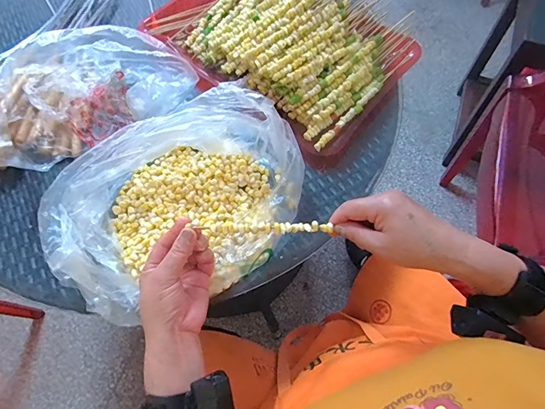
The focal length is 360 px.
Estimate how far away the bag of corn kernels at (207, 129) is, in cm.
43.7
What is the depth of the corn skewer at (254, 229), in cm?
38.4
